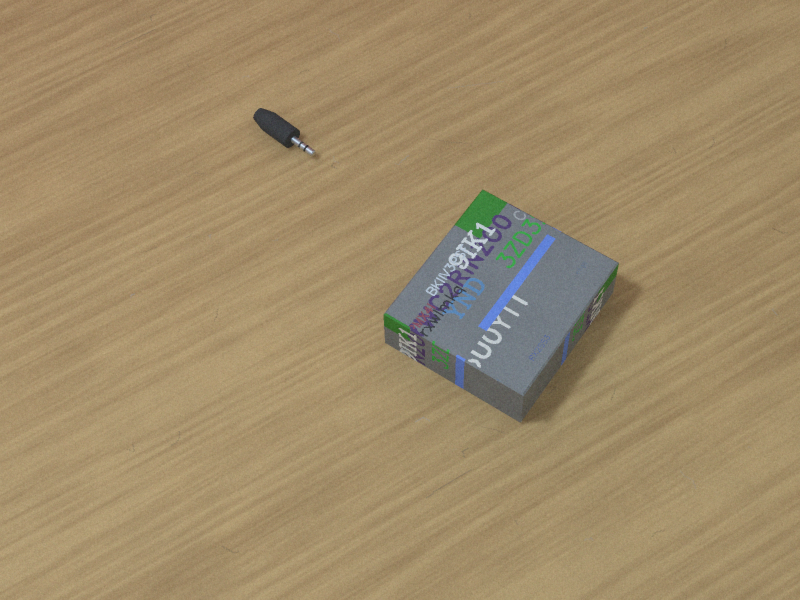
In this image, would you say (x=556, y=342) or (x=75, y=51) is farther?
(x=75, y=51)

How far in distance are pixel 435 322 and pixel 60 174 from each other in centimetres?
20.5

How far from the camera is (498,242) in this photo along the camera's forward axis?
2.169ft

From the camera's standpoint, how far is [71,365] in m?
0.664

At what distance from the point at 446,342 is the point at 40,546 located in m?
0.188

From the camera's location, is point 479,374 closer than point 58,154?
Yes

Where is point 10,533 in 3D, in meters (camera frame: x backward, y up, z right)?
(-0.624, -0.097, -0.161)

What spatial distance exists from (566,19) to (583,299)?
182 millimetres

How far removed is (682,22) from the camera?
2.487 feet

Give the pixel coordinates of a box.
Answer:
[500,304]

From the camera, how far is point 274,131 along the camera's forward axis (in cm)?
71.7

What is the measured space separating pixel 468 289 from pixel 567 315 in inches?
1.73

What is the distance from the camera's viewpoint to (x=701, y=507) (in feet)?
2.047

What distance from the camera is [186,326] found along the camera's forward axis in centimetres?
67.3

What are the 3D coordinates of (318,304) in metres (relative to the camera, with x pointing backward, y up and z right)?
(-0.678, -0.002, -0.037)

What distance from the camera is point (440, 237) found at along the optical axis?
27.35 inches

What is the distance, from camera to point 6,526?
0.625 meters
